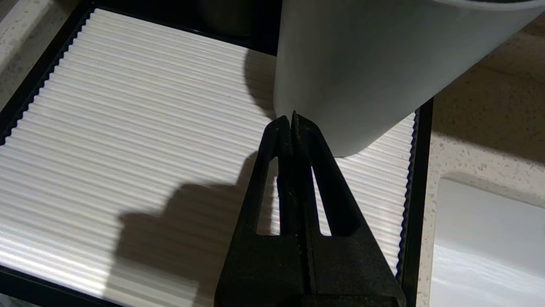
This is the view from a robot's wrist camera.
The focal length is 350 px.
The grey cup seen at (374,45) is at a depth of 8.9cm.
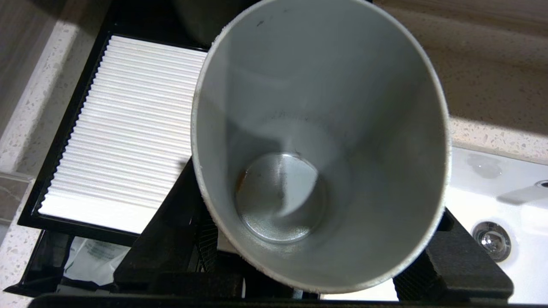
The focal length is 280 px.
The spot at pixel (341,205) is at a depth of 14.0cm.
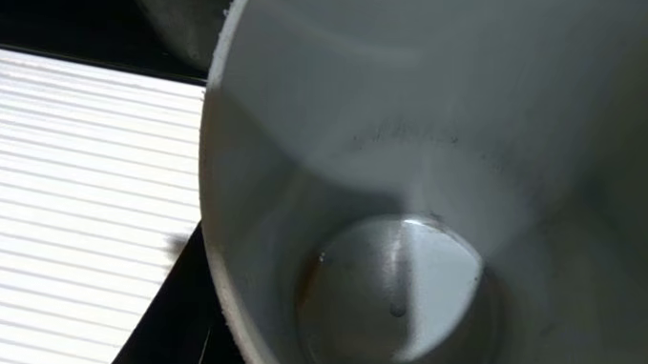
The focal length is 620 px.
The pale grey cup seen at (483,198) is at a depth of 10.8cm.
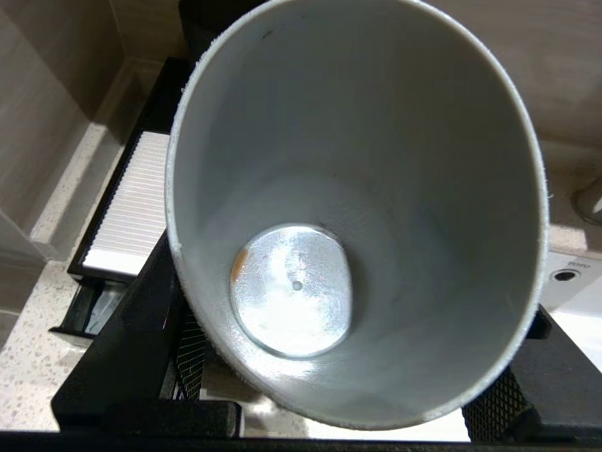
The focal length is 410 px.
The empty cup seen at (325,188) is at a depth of 14.1cm.
